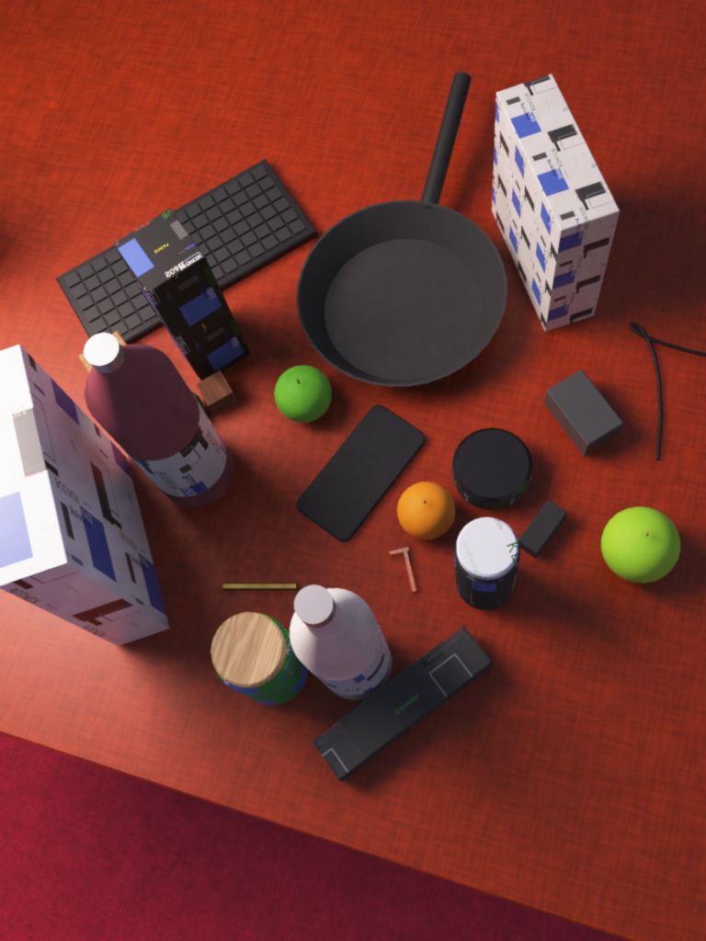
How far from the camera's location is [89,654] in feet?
3.507

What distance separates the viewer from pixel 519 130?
3.222 feet

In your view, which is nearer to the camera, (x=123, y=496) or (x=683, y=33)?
(x=123, y=496)

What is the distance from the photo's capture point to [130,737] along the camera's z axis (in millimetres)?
1035

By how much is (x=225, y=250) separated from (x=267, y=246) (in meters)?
0.051

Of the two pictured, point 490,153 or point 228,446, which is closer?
point 228,446

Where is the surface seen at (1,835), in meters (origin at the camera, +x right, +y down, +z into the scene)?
(-0.674, 0.701, 1.898)

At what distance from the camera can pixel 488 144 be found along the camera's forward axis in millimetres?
1229

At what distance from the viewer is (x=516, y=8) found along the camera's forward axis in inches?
50.93

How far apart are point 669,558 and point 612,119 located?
0.576 meters

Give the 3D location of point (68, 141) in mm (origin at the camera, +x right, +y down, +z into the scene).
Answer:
(-374, -432, 1302)

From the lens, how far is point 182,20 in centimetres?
134.9

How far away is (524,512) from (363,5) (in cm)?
73.4

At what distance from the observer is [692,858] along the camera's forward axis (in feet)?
3.079

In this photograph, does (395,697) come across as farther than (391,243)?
No

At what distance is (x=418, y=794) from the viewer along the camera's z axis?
98.5cm

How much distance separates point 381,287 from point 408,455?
21.7 centimetres

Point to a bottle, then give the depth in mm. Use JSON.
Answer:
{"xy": [340, 641], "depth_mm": 815}
